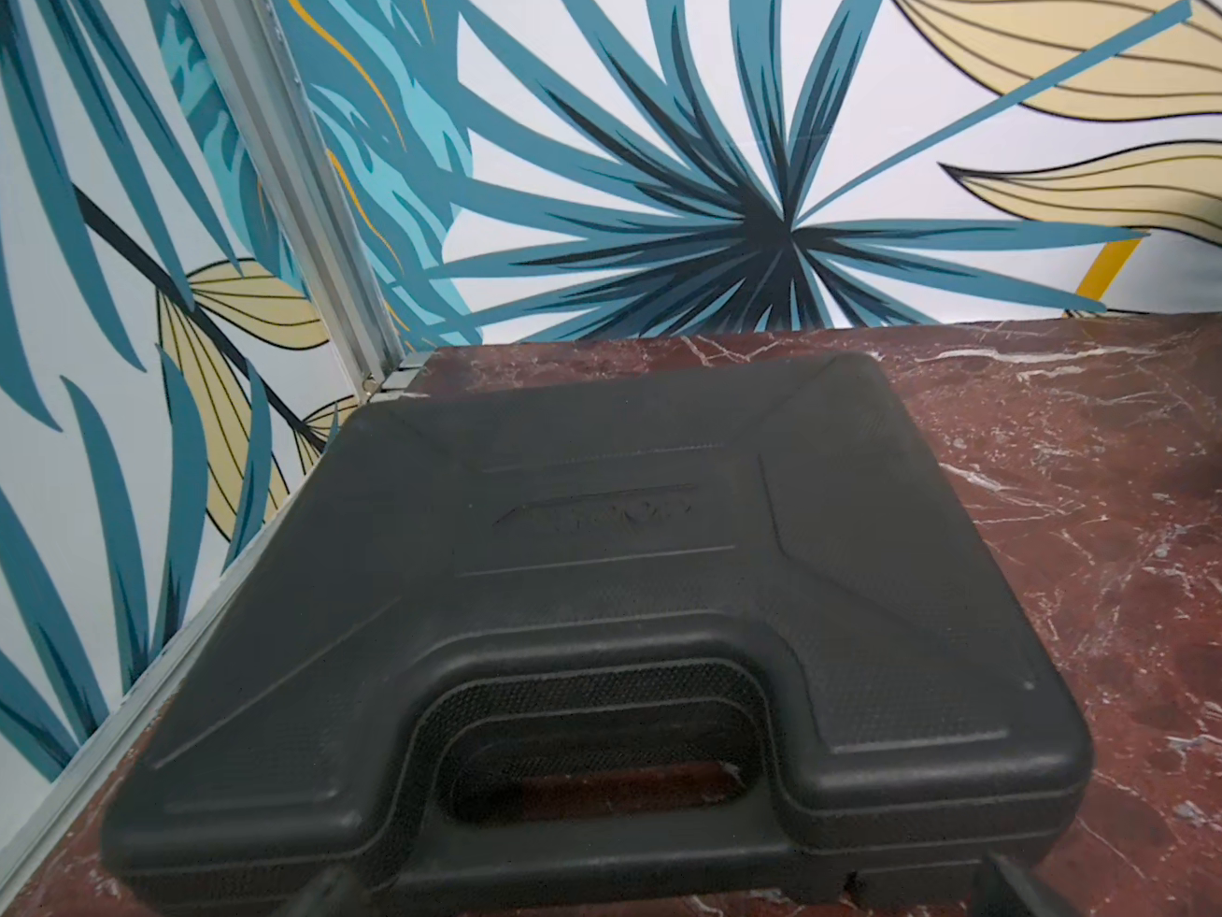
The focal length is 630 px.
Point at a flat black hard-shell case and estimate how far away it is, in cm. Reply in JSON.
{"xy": [600, 576], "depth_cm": 18.1}
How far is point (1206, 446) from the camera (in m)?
0.298
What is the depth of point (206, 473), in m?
0.366
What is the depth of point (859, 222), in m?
0.409
